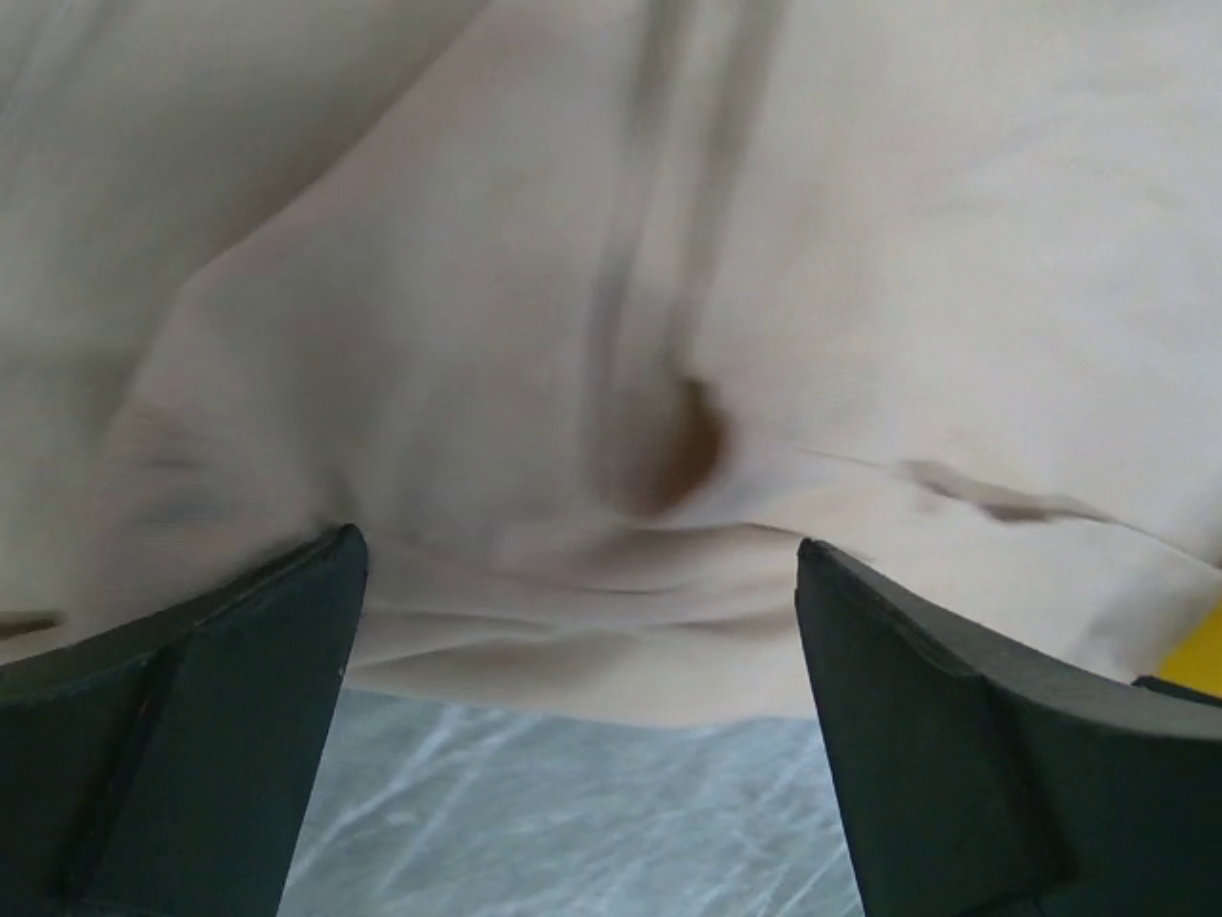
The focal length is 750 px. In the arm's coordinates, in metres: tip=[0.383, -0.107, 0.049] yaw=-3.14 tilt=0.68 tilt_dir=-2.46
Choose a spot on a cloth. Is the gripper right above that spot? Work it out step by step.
Cloth: at (936, 362)
Going straight down, the gripper lands at: (507, 482)
Offset right in the image: about 0.146 m
Offset up in the image: about 0.006 m
Image right, in the arm's axes = (cos(yaw), sin(yaw)) = (cos(-3.14), sin(-3.14)) = (-1.000, -0.002)
Image up, in the arm's axes = (-sin(yaw), cos(yaw)) = (0.002, -1.000)
Move = offset right * image right + offset up * image up = 0.146 * (-1.000, -0.002) + 0.006 * (0.002, -1.000) = (-0.146, -0.006) m
Goal = tip + move = (0.383, -0.107) + (-0.146, -0.006) = (0.237, -0.113) m
Distance to move = sqrt((-0.146)^2 + (-0.006)^2) = 0.146 m
Lined up (within 0.02 m)? 0.146 >= 0.02, so no
